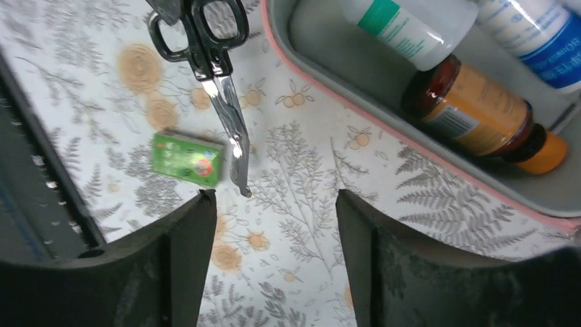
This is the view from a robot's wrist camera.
Query: does the gripper need to shift left to line up with the white bottle @ (411, 12)
Reply YES or NO.
Result: NO
Query: Operator check: the small green cardboard carton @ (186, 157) left or right of TCP? Reply in plain English.
Result: Relative to the end effector, the small green cardboard carton falls on the left.
Query: The white bottle @ (411, 12): still ahead of the fingertips after they advance 230 millimeters in the direction they face? Reply YES or NO.
Result: NO
Query: How far past the fingertips, in the pointing direction, is the small green cardboard carton in millimeters? Reply in plain English.
Result: In the gripper's forward direction, the gap from the tips to the small green cardboard carton measures 84 millimeters.
